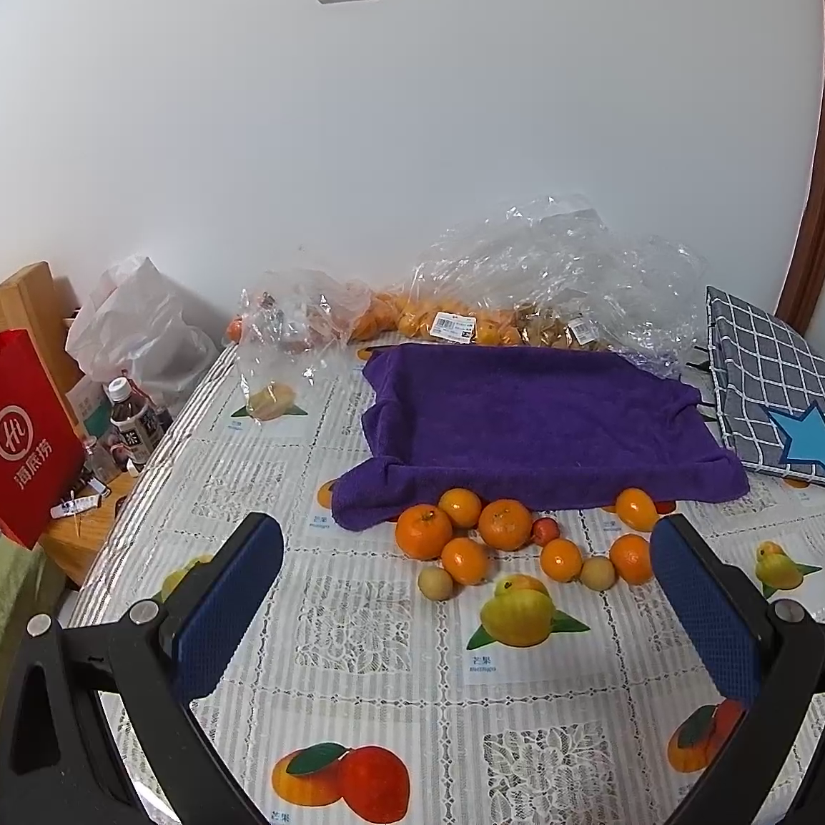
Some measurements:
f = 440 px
To fit around the small orange at (425,529), the fingers should spread 39 millimeters.
The segment joining the small yellow-brown round fruit at (437,584) and the purple towel at (540,426) has a length of 219 millimeters.
Between the small yellow-brown round fruit at (437,584) and the purple towel at (540,426), the lens is nearest to the small yellow-brown round fruit.
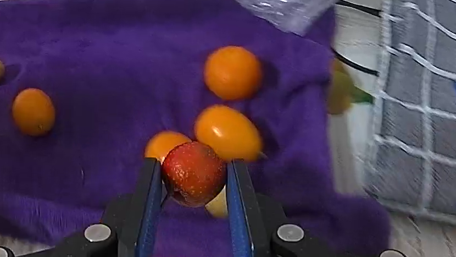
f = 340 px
To fit around the small red fruit at (194,174), the fingers should spread 22 millimeters.
The segment joining the purple towel at (118,62) and the small red fruit at (194,174) has a length of 186 millimeters.
Between the small red fruit at (194,174) and the purple towel, the lens is nearest to the small red fruit.
